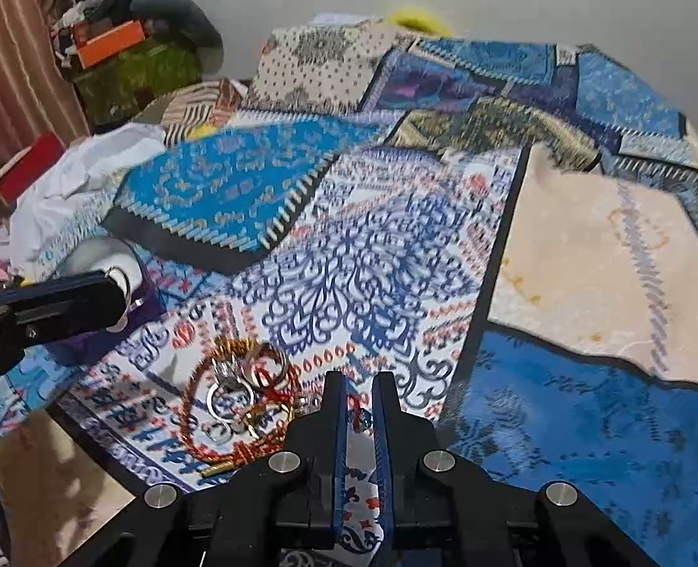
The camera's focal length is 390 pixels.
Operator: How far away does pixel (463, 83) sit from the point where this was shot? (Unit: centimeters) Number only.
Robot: 58.4
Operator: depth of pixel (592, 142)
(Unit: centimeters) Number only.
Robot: 40.2
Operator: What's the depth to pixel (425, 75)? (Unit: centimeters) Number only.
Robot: 58.9
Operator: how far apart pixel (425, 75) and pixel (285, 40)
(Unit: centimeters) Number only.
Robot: 26.2
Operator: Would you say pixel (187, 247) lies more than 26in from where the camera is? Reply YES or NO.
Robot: NO
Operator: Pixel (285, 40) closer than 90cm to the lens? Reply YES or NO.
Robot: YES
